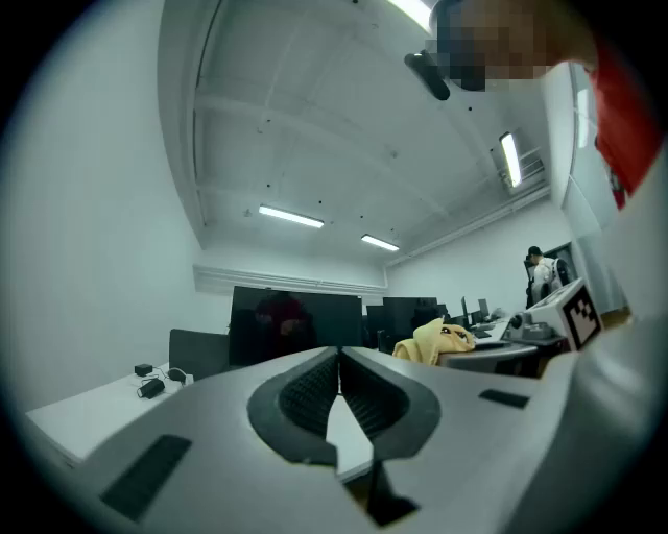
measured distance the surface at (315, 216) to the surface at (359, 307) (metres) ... 3.16
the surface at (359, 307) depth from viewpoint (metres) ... 0.83
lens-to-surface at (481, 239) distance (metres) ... 2.96
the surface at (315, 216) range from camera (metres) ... 3.60
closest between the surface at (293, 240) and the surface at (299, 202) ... surface at (299, 202)
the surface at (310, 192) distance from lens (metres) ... 2.96
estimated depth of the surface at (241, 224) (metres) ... 3.54
